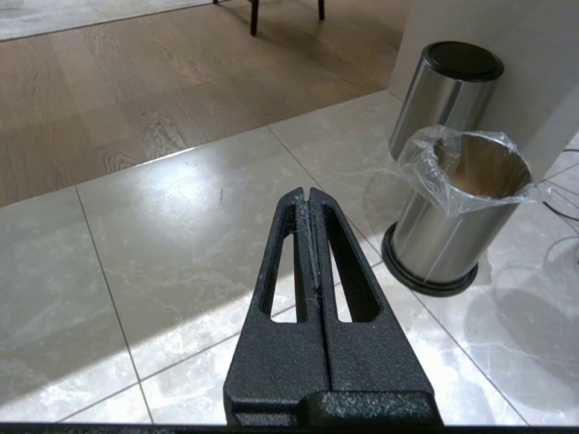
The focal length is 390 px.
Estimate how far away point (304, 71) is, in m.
1.50
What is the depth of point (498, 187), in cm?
78.6
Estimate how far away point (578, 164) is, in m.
1.17
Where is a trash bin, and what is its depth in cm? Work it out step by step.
Location: (464, 167)
Opposite edges: (390, 271), (504, 135)
Size in pixels = sqrt((504 - 390)^2 + (271 - 135)^2) = 177 px
Physical size ≈ 36.4 cm
Depth = focal length * physical size / size in pixels = 390 * 36.4 / 177 = 80.2 cm
